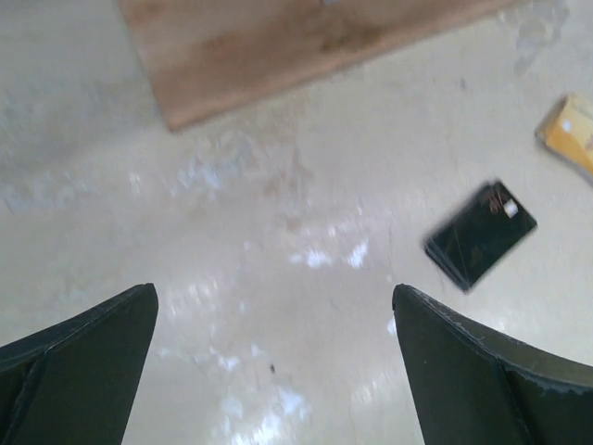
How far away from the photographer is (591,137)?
0.37 meters

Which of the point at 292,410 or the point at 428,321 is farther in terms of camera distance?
the point at 292,410

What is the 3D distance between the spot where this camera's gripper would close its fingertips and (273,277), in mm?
198

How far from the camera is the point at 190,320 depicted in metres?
0.34

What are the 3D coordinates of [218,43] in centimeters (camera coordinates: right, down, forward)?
(-7.0, -15.9, 35.2)

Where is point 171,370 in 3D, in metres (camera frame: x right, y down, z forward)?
(-0.104, 0.123, 0.329)

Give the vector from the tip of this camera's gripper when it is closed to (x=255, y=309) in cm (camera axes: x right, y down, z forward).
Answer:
(-2.7, 4.8, 19.2)

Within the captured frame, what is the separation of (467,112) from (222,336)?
11.89 inches

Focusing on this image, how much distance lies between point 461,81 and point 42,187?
39.2 cm

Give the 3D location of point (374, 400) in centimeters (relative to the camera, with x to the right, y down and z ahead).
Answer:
(6.7, 15.2, 33.7)

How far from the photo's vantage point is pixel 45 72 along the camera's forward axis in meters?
0.35

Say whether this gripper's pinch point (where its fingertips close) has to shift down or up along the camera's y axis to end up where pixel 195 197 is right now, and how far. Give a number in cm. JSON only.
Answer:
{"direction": "up", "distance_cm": 4.8}

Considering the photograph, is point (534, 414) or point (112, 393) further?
point (112, 393)

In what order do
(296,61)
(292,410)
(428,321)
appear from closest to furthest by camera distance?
(428,321), (292,410), (296,61)

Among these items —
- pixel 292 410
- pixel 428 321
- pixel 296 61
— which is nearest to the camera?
pixel 428 321

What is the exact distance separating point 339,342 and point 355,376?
32 mm

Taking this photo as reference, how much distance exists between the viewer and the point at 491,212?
1.153ft

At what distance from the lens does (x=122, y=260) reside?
0.34 metres

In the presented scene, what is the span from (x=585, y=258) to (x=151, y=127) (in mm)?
413

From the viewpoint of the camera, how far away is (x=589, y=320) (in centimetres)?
35.9

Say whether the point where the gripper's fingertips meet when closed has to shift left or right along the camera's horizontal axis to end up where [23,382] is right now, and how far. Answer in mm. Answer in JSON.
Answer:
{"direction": "left", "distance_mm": 42}

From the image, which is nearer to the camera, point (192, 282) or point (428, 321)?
point (428, 321)

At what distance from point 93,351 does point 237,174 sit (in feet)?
0.87

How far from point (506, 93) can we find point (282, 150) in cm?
22.2

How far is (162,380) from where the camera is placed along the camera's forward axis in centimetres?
32.8

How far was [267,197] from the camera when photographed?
0.35m

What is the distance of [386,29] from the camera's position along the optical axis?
366 millimetres
